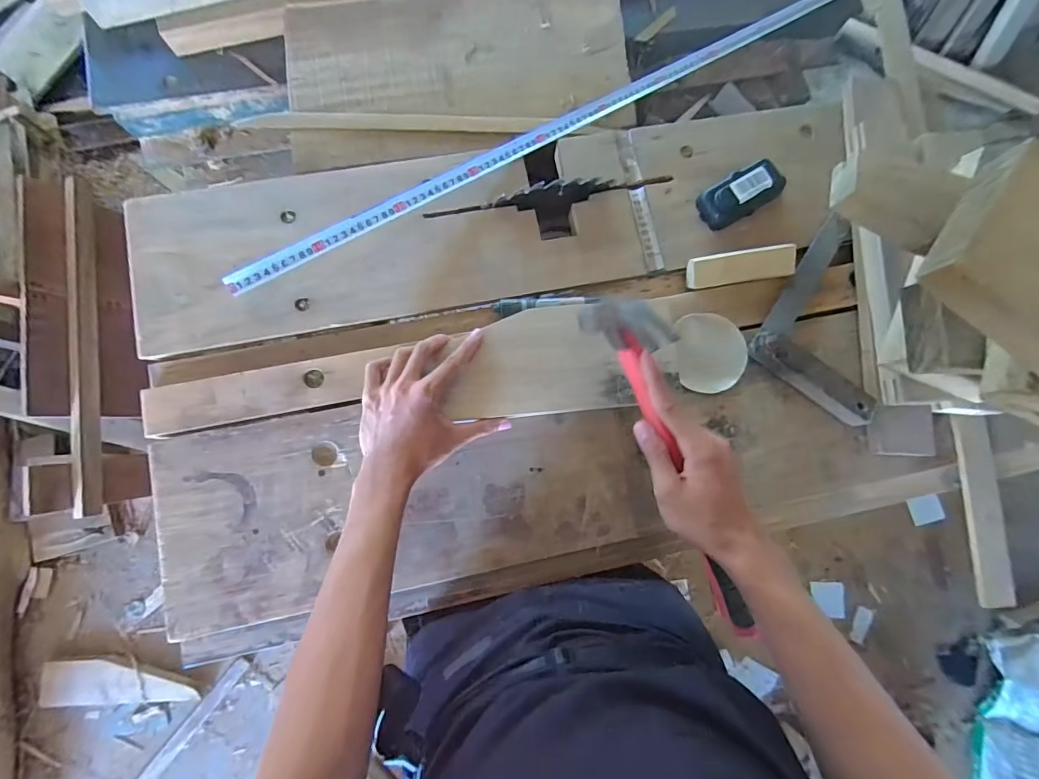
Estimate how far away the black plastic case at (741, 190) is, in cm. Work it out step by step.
Edge pixels: (701, 220), (780, 171)
True span ≈ 11.3 cm
Span in the image = √((780 − 701)² + (220 − 171)²) = 93 px
Focal length ≈ 460 px
Depth = focal length × true span ÷ span in the image = 460 × 11.3 ÷ 93 = 55.9 cm
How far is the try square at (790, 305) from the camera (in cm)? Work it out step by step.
Edge pixels: (831, 212), (831, 415)
True span ≈ 23.7 cm
Span in the image = 415 − 212 = 203 px
Depth = focal length × true span ÷ span in the image = 460 × 23.7 ÷ 203 = 53.7 cm
